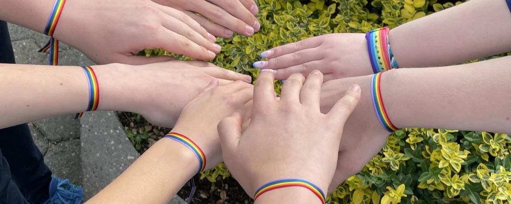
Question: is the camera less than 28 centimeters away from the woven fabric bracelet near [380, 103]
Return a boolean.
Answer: false

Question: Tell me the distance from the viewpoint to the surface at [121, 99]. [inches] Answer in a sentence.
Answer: Seen from the camera, the surface at [121, 99] lies at a depth of 26.3 inches.

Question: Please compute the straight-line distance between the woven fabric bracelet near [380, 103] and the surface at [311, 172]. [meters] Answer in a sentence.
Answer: A straight line from the woven fabric bracelet near [380, 103] to the surface at [311, 172] would be 0.128 meters long.

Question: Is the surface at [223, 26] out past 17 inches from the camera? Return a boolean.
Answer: true

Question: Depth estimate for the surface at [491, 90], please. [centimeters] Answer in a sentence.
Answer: Seen from the camera, the surface at [491, 90] lies at a depth of 57.5 centimeters.

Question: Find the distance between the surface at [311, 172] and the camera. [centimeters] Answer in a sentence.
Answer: The surface at [311, 172] sits 54.7 centimeters from the camera.

